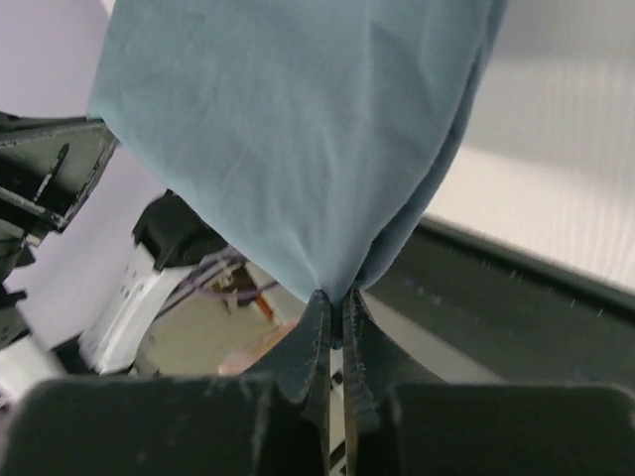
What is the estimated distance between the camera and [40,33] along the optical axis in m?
0.650

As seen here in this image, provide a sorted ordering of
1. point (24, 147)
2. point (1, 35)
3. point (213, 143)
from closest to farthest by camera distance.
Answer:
point (213, 143), point (24, 147), point (1, 35)

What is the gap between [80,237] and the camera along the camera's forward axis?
0.798 m

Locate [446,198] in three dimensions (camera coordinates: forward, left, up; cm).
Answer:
(26.5, -8.0, 2.5)

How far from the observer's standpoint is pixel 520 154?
0.653 ft

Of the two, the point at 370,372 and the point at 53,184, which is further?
the point at 53,184

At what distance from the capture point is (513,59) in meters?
0.173

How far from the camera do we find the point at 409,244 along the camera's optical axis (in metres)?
0.341

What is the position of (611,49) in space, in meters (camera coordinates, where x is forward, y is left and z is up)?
(0.141, -0.101, 0.065)

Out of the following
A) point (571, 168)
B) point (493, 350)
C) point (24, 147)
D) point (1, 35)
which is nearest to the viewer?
point (571, 168)

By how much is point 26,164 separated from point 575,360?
0.379m

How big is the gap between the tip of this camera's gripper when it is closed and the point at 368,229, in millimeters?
24

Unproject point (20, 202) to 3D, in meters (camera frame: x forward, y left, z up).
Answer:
(0.301, 0.202, 0.024)

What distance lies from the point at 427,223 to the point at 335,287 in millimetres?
180

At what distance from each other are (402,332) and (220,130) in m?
0.327

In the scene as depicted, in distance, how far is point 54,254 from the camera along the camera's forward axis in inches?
30.71

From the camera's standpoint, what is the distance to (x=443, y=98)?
0.157m

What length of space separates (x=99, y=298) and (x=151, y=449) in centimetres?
94.4

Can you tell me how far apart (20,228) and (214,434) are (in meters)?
0.337

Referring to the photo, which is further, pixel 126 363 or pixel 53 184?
pixel 126 363

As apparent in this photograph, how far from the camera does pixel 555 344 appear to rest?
0.877 feet

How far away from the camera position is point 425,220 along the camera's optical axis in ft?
0.991

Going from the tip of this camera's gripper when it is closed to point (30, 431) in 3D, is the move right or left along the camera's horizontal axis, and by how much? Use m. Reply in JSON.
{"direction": "left", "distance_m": 0.027}

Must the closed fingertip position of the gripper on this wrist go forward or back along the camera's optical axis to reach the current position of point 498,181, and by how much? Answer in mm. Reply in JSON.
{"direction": "forward", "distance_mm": 72}

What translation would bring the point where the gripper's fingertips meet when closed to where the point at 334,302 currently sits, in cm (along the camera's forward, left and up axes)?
(-2.4, 0.1, -0.2)

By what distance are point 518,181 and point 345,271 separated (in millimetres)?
119

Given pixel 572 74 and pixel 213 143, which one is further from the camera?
pixel 213 143
